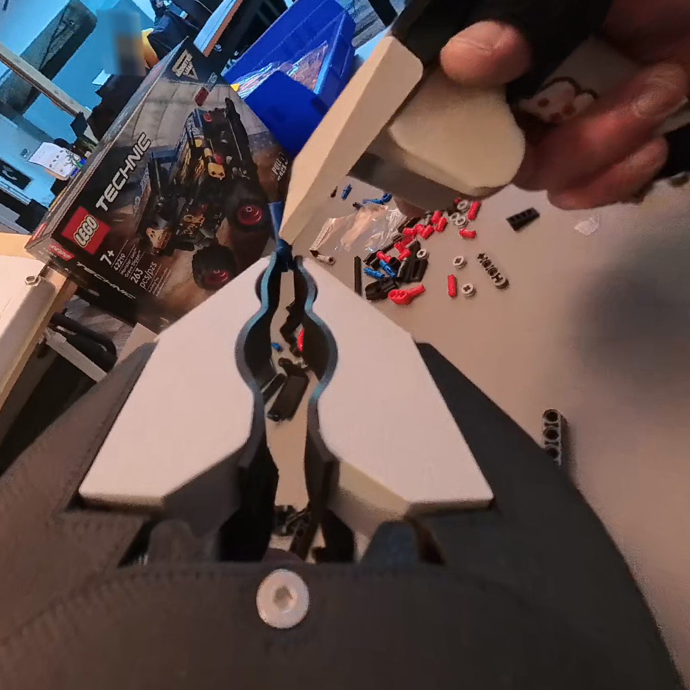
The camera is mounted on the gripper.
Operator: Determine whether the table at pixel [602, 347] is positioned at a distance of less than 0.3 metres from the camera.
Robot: Yep.
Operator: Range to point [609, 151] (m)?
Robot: 0.154
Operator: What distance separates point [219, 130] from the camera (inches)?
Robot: 16.5
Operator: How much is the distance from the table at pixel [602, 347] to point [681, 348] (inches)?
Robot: 1.0
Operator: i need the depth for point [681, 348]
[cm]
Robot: 19.5
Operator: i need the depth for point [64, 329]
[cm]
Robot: 125.6
